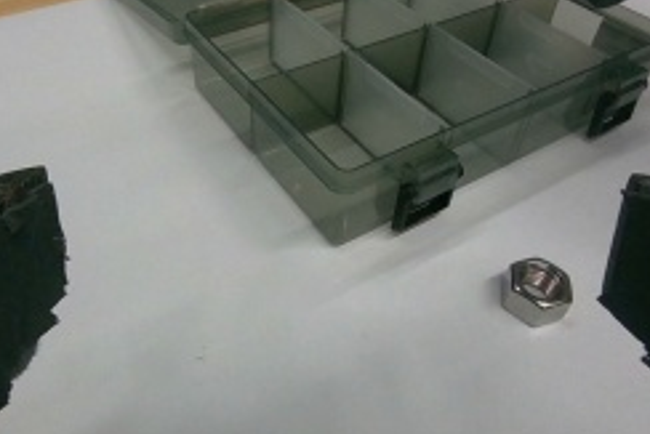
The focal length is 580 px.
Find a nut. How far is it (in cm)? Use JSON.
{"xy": [536, 291], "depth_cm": 19.8}
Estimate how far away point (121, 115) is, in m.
0.284
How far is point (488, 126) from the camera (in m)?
0.228
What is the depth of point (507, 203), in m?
0.245
